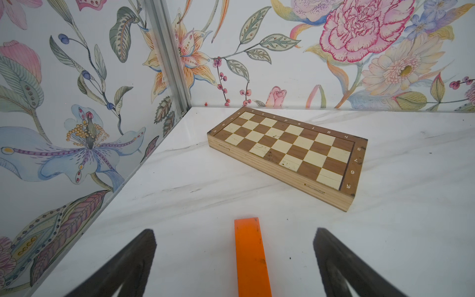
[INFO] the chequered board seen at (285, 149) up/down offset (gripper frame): down: 3.6 cm
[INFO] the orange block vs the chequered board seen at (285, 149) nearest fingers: orange block
